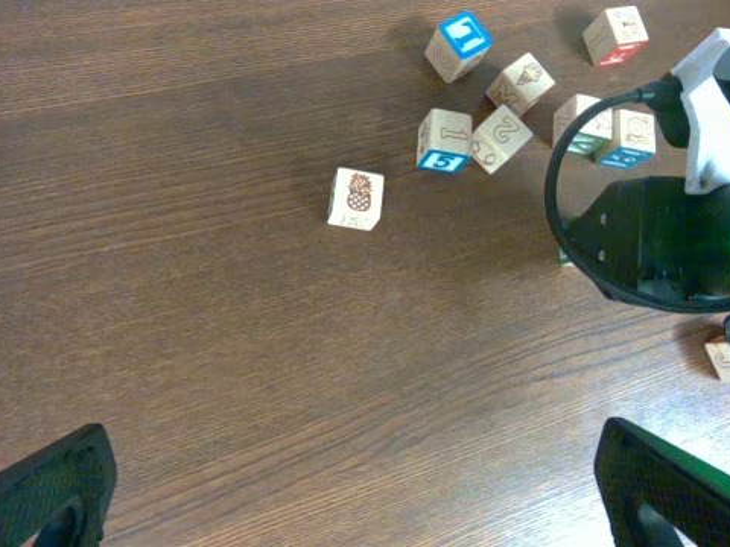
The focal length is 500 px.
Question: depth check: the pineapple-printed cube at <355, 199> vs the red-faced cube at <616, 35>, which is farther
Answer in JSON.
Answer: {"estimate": "red-faced cube"}

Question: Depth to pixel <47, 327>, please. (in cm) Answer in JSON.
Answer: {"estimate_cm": 29.0}

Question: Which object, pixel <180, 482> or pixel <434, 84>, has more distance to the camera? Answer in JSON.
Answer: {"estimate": "pixel <434, 84>"}

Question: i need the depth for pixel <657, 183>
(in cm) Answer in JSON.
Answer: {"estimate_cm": 24.4}

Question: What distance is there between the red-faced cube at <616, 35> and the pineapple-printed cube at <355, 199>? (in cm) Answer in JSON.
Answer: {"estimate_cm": 25.2}

